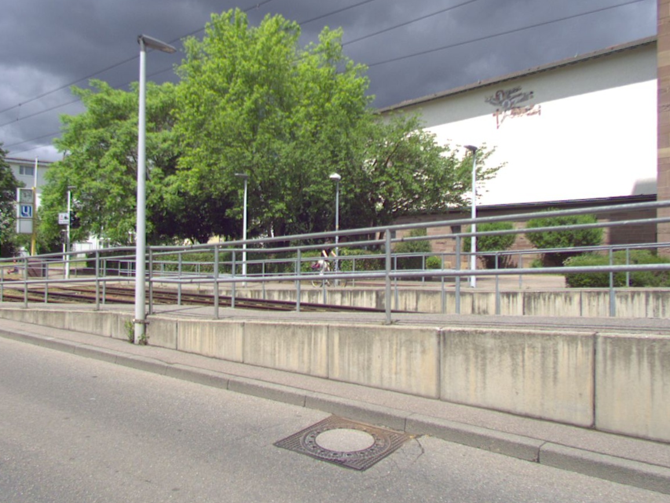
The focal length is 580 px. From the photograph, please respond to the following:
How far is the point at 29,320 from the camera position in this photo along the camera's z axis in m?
9.44

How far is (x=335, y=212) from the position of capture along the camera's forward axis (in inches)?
1039

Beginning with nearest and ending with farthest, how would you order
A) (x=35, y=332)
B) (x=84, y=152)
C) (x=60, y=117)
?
(x=35, y=332) → (x=60, y=117) → (x=84, y=152)

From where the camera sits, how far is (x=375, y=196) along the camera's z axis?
2528 centimetres

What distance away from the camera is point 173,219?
3219cm

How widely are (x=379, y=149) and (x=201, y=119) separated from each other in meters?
8.50

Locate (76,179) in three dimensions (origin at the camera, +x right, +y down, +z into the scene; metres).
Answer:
(-13.37, -3.62, 28.67)

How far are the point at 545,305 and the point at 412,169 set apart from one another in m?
10.3

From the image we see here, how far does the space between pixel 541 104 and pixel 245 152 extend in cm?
2738

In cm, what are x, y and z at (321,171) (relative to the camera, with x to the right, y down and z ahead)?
(-61, -319, 2374)

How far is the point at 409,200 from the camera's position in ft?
77.4

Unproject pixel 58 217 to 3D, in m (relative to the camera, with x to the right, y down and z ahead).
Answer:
(-12.69, -1.50, 25.39)

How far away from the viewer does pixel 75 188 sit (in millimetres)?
28257

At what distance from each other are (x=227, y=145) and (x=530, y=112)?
27.8 m

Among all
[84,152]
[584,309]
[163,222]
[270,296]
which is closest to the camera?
[584,309]

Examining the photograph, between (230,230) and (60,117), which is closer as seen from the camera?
(60,117)

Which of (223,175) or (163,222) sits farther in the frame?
(163,222)

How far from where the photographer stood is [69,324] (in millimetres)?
8795

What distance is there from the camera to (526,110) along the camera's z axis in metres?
43.9

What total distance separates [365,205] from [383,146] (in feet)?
10.6

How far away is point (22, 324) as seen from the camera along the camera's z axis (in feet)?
31.5

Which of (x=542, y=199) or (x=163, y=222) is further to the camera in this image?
(x=542, y=199)

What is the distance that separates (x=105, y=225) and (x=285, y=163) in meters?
10.6
